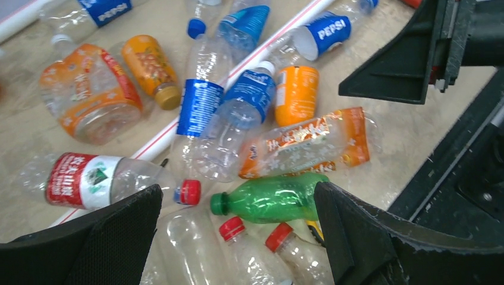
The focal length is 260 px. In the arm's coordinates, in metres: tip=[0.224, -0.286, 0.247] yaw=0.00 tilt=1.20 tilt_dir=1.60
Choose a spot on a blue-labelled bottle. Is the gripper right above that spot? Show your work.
Blue-labelled bottle: pixel (238, 117)
Where the gripper would land: (255, 215)
Gap right in the picture ≈ -0.024 m
Gap up in the picture ≈ 0.126 m
Picture right, in the arm's axes = (cos(yaw), sin(yaw)) = (cos(0.00), sin(0.00)) = (1.000, 0.000)
Picture up, in the arm's axes = (-sin(yaw), cos(yaw)) = (0.000, 1.000)
Move = gap right × picture right + gap up × picture up = -0.024 × (1.000, 0.000) + 0.126 × (0.000, 1.000) = (-0.024, 0.126) m
Target = tip + move = (0.224, -0.286) + (-0.024, 0.126) = (0.200, -0.160) m
Distance to move = √((-0.024)² + 0.126²) = 0.128 m
Lined up (within 0.02 m)? 0.128 ≥ 0.02, so no
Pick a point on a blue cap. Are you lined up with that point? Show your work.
Blue cap: pixel (197, 27)
Where the gripper would land: (255, 215)
Gap right in the picture ≈ -0.101 m
Gap up in the picture ≈ 0.302 m
Picture right, in the arm's axes = (cos(yaw), sin(yaw)) = (cos(0.00), sin(0.00)) = (1.000, 0.000)
Picture up, in the arm's axes = (-sin(yaw), cos(yaw)) = (0.000, 1.000)
Move = gap right × picture right + gap up × picture up = -0.101 × (1.000, 0.000) + 0.302 × (0.000, 1.000) = (-0.101, 0.302) m
Target = tip + move = (0.224, -0.286) + (-0.101, 0.302) = (0.123, 0.016) m
Distance to move = √((-0.101)² + 0.302²) = 0.318 m
Lined up (within 0.02 m)? 0.318 ≥ 0.02, so no
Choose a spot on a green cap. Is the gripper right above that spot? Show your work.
Green cap: pixel (217, 200)
Where the gripper would land: (255, 215)
Gap right in the picture ≈ -0.053 m
Gap up in the picture ≈ 0.021 m
Picture right, in the arm's axes = (cos(yaw), sin(yaw)) = (cos(0.00), sin(0.00)) = (1.000, 0.000)
Picture up, in the arm's axes = (-sin(yaw), cos(yaw)) = (0.000, 1.000)
Move = gap right × picture right + gap up × picture up = -0.053 × (1.000, 0.000) + 0.021 × (0.000, 1.000) = (-0.053, 0.021) m
Target = tip + move = (0.224, -0.286) + (-0.053, 0.021) = (0.171, -0.265) m
Distance to move = √((-0.053)² + 0.021²) = 0.057 m
Lined up (within 0.02 m)? 0.057 ≥ 0.02, so no
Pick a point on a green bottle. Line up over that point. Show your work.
Green bottle: pixel (271, 199)
Where the gripper would land: (255, 215)
Gap right in the picture ≈ 0.020 m
Gap up in the picture ≈ 0.019 m
Picture right, in the arm's axes = (cos(yaw), sin(yaw)) = (cos(0.00), sin(0.00)) = (1.000, 0.000)
Picture up, in the arm's axes = (-sin(yaw), cos(yaw)) = (0.000, 1.000)
Move = gap right × picture right + gap up × picture up = 0.020 × (1.000, 0.000) + 0.019 × (0.000, 1.000) = (0.020, 0.019) m
Target = tip + move = (0.224, -0.286) + (0.020, 0.019) = (0.244, -0.267) m
Distance to move = √(0.020² + 0.019²) = 0.028 m
Lined up before the move (within 0.02 m)? 0.028 ≥ 0.02, so no
